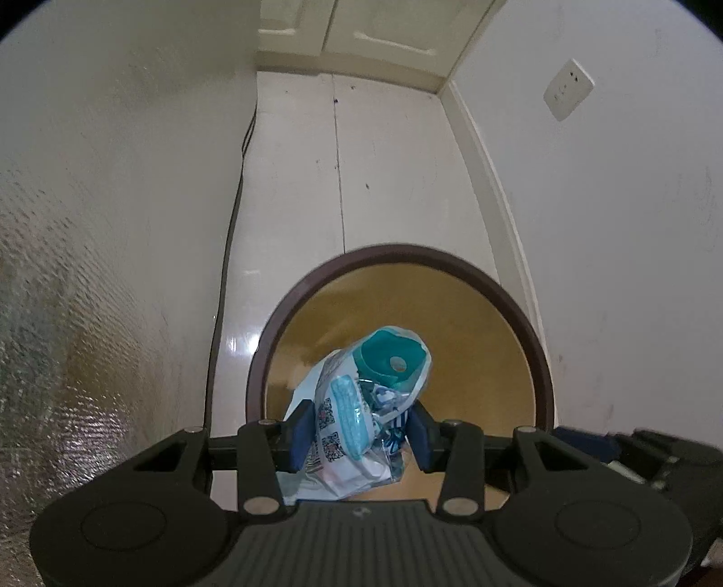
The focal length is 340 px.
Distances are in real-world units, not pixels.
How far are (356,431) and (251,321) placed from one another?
0.40m

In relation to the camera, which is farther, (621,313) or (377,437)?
(621,313)

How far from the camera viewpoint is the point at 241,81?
0.41 meters

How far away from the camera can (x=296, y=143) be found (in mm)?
600

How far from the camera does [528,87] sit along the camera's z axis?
485 mm

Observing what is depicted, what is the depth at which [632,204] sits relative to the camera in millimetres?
339

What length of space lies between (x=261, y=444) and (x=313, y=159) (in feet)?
2.07

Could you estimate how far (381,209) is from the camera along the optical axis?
1.981 feet

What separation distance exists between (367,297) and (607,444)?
0.734 ft

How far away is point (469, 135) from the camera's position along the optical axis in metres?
0.69

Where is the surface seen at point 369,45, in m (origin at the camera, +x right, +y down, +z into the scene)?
(0.022, -0.711, 0.623)

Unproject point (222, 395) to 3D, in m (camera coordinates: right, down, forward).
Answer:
(-0.192, 0.092, 0.435)

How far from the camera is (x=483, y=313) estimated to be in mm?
306

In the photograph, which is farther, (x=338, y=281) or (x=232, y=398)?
(x=232, y=398)

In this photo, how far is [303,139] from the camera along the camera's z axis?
0.61 metres

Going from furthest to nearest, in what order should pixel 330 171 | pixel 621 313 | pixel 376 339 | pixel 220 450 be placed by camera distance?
1. pixel 330 171
2. pixel 621 313
3. pixel 376 339
4. pixel 220 450

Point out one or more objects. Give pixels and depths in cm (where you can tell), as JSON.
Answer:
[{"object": "round brown-rimmed bin", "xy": [537, 361], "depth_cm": 27.5}, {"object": "black cable", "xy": [235, 211]}, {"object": "textured panel", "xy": [68, 316]}, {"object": "socket", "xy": [566, 88], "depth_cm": 39.7}]

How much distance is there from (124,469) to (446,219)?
67.6cm
